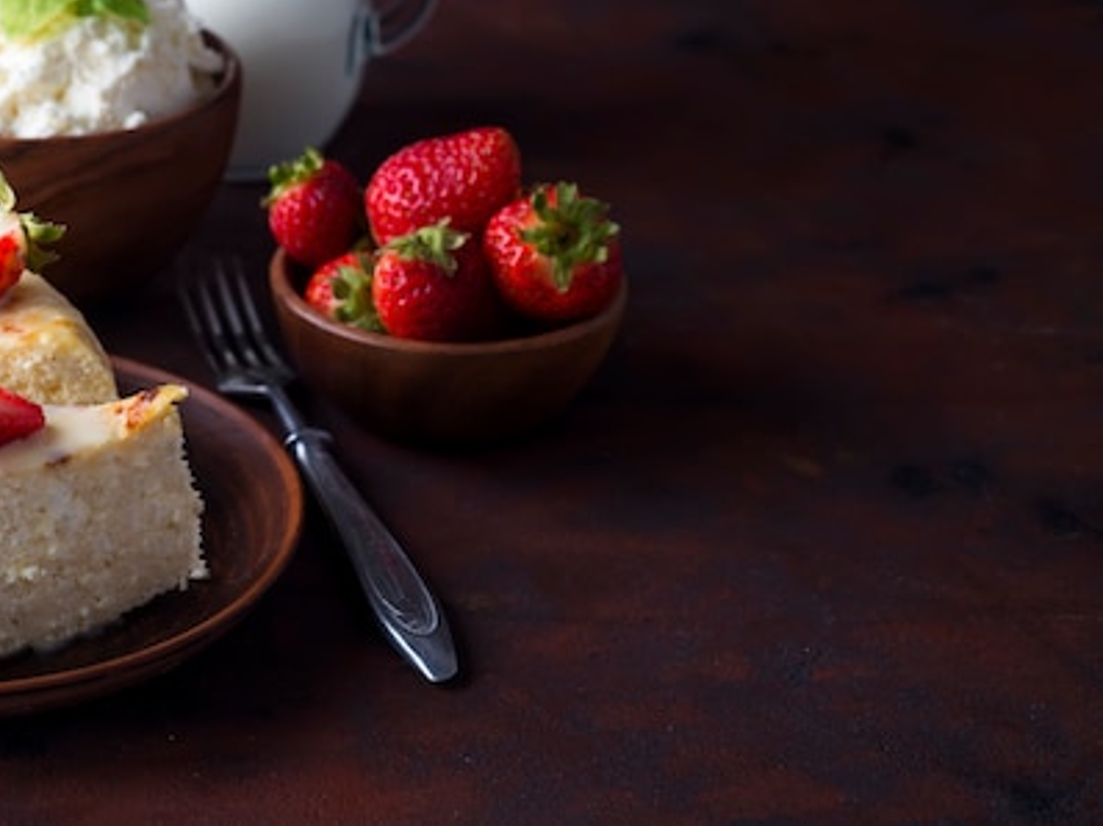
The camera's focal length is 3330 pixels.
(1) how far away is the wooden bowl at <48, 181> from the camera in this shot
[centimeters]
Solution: 91.1 cm.
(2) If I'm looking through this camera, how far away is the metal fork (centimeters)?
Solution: Around 85.3 cm.
